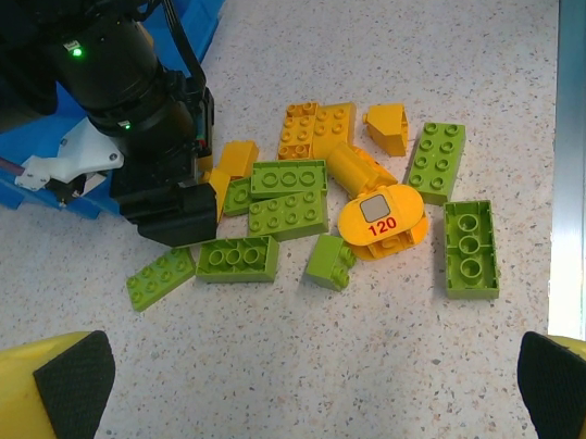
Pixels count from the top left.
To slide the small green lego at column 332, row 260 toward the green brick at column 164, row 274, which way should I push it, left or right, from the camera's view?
left

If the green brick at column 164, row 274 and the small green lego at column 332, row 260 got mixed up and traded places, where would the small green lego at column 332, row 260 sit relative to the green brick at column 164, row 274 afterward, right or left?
left

